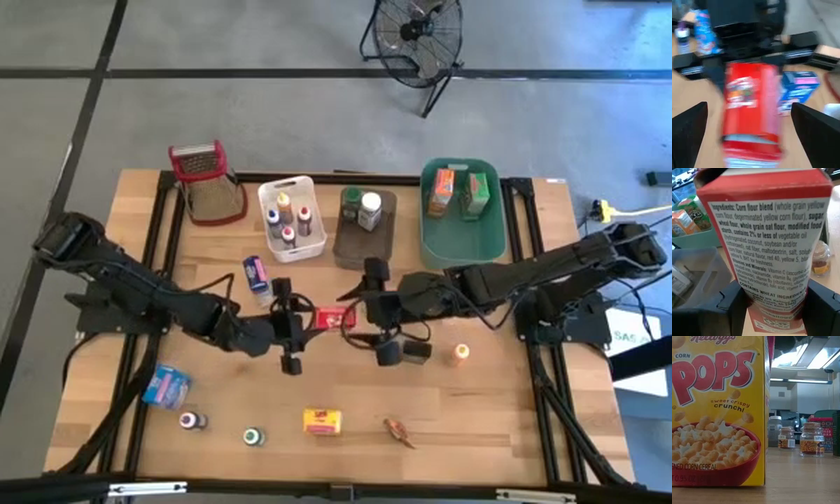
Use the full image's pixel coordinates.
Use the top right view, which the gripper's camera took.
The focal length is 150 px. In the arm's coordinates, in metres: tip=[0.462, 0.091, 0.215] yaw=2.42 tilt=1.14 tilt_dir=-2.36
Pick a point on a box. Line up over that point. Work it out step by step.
Box: pixel (749, 100)
Where the gripper would land: (751, 108)
Error right in the picture: about -0.003 m
Error up in the picture: about 0.002 m
Picture right, in the arm's axes = (cos(yaw), sin(yaw)) = (cos(2.42), sin(2.42)) = (-0.751, 0.661)
Picture up, in the arm's axes = (-sin(yaw), cos(yaw)) = (-0.661, -0.751)
Move = error right * picture right + error up * picture up = -0.003 * (-0.751, 0.661) + 0.002 * (-0.661, -0.751) = (0.001, -0.003) m
New position = tip + move = (0.462, 0.091) + (0.001, -0.003) = (0.463, 0.088) m
Distance to move = sqrt(0.001^2 + (-0.003)^2) = 0.003 m
Lined up before moving (within 0.02 m)? 0.003 < 0.02, so yes
